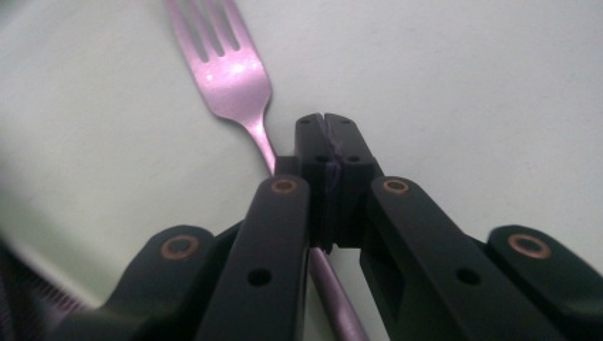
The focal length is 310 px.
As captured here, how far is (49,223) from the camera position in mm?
96

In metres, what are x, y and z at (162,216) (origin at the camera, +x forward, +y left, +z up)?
(0.103, 0.046, -0.016)

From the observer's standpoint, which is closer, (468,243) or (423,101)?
(468,243)

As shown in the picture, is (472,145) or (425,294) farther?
(472,145)

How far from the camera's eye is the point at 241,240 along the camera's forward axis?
0.201 ft

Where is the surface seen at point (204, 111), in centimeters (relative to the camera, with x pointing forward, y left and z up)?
(10.8, 3.4, 2.1)

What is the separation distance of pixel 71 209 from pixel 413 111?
123 millimetres

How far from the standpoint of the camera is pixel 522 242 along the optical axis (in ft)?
0.204

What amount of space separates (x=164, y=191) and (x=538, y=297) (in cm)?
10.2

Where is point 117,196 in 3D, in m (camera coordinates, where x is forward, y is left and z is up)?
(0.101, 0.060, -0.009)

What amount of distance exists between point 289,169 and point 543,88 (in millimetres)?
112

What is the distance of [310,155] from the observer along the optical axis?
0.085m

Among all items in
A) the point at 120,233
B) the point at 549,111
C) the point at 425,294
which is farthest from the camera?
the point at 549,111

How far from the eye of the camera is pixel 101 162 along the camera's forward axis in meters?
0.102

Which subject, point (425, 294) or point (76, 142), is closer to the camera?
point (425, 294)

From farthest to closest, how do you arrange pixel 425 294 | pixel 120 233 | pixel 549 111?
1. pixel 549 111
2. pixel 120 233
3. pixel 425 294

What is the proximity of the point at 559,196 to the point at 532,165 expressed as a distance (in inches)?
0.67

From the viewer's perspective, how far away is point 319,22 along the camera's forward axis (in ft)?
0.380

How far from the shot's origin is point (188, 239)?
0.065m

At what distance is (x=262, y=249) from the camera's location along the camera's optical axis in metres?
0.059

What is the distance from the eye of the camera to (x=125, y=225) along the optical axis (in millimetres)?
101

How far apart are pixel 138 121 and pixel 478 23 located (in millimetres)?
133
